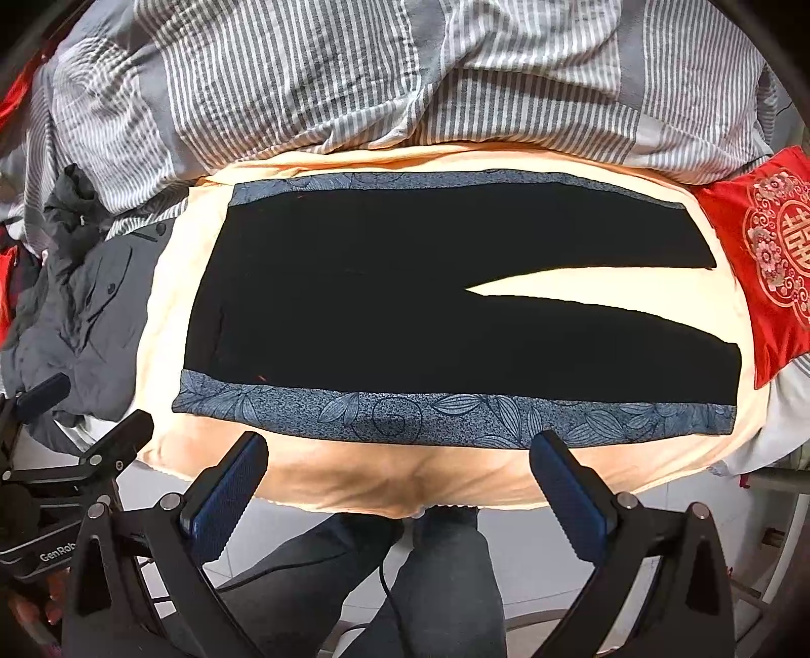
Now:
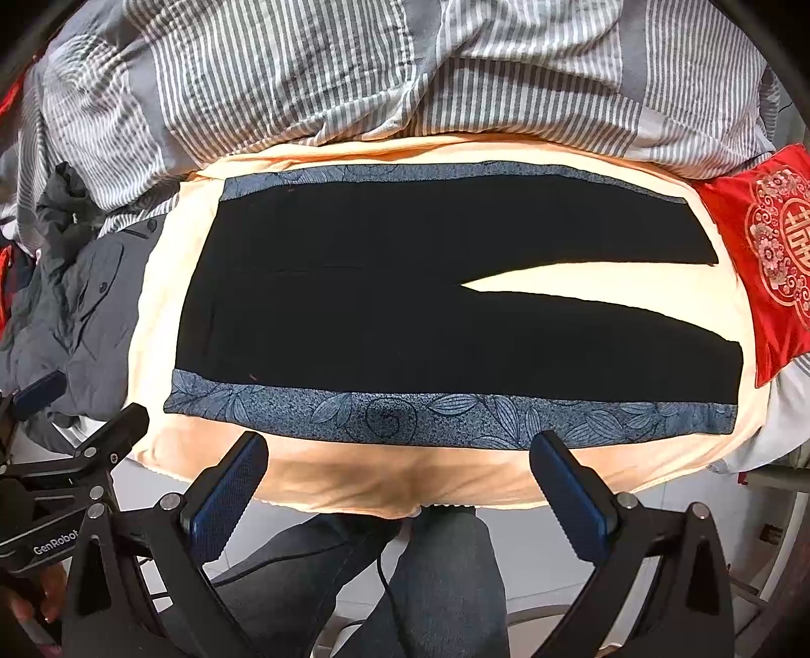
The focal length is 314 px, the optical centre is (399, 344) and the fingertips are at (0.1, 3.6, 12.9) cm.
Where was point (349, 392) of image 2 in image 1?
[356, 392]
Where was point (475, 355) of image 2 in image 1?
[478, 357]
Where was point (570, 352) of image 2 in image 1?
[571, 354]
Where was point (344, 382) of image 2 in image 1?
[351, 382]
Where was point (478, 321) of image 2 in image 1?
[482, 324]
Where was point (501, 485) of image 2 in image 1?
[504, 484]
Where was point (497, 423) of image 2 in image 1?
[500, 423]
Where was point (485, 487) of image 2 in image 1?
[489, 486]
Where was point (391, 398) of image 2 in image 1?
[397, 397]
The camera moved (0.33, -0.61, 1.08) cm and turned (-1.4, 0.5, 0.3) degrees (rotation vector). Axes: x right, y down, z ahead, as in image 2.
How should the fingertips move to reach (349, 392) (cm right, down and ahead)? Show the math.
Match in image 1: (356, 392)
Lens distortion: small
With the camera's turn undone = (356, 392) rotated by (1.4, -0.5, -0.3) degrees = (354, 384)
Shift in y = 384 - 392 = -8 px, too small to triangulate
Depth by eye ≈ 30.3 cm
Right of the camera = (x - centre x) * depth / focal length = (349 - 399) * 30.3 / 314 = -4.8 cm
Down from the camera = (y - centre y) * depth / focal length = (392 - 344) * 30.3 / 314 = 4.6 cm
Offset = (right, down, depth) - fingertips = (-4.8, 4.6, 30.3) - (0.1, 3.6, 12.9) = (-4.9, 1.0, 17.4) cm
Would closing now pinch that exact spot? no
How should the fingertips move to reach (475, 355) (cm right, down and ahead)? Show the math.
Match in image 1: (478, 357)
Lens distortion: small
With the camera's turn undone = (478, 357) rotated by (1.4, -0.5, -0.3) degrees = (475, 349)
Shift in y = 349 - 355 = -6 px, too small to triangulate
Depth by eye ≈ 30.9 cm
Right of the camera = (x - centre x) * depth / focal length = (475 - 399) * 30.9 / 314 = 7.5 cm
Down from the camera = (y - centre y) * depth / focal length = (355 - 344) * 30.9 / 314 = 1.1 cm
Offset = (right, down, depth) - fingertips = (7.5, 1.1, 30.9) - (0.1, 3.6, 12.9) = (7.4, -2.5, 18.0) cm
Would closing now pinch that exact spot? no
